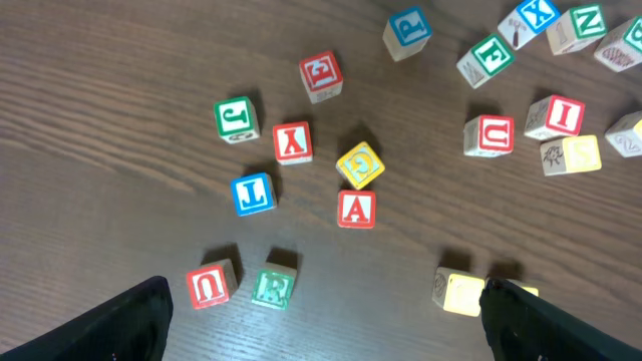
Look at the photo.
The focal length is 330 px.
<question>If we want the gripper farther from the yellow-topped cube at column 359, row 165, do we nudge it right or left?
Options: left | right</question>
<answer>left</answer>
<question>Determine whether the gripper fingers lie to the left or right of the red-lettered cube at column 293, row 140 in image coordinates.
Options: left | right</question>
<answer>right</answer>
